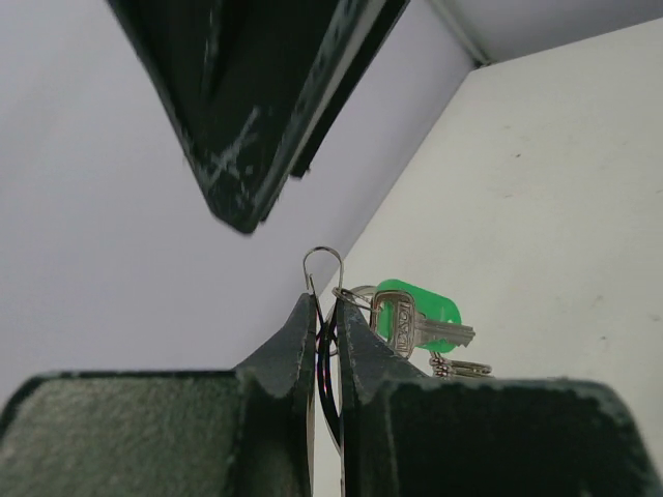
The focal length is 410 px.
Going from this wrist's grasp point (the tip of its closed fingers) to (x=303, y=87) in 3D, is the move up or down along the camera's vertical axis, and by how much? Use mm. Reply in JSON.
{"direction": "up", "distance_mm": 51}

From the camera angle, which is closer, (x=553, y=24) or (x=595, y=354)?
(x=595, y=354)

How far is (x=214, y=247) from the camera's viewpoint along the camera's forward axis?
72.1 cm

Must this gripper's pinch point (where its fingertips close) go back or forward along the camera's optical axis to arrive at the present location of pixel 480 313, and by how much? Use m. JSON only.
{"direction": "forward", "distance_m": 0.335}

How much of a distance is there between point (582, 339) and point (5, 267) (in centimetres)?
75.6

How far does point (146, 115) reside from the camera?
635 millimetres

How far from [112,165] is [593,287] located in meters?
0.667

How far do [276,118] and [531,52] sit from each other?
85.5 centimetres

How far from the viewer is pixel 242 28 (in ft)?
0.255

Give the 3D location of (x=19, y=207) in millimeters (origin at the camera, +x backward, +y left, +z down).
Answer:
(-589, 459, -66)

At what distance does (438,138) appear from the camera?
0.779 metres

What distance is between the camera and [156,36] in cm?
8.3

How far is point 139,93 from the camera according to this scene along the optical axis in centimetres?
62.5

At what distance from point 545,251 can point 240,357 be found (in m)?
0.566

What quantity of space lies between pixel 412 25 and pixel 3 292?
848 mm

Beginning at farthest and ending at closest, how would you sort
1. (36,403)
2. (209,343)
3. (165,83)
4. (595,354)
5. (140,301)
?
(209,343)
(140,301)
(595,354)
(165,83)
(36,403)

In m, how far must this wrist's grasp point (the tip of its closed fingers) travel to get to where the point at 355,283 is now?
0.574

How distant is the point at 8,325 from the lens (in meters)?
0.612

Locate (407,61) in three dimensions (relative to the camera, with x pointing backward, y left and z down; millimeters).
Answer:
(-806, -151, -381)

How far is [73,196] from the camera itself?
615 mm

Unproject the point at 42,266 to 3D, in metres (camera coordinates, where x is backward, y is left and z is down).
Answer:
(-0.616, 0.443, 0.021)

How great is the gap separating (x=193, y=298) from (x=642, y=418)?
0.639 m

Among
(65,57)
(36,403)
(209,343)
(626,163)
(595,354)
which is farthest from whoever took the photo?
(209,343)

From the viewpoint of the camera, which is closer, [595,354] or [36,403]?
[36,403]

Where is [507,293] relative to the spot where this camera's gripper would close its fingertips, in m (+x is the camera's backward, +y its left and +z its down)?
(-0.323, -0.204, 0.030)

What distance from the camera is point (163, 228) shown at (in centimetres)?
67.8
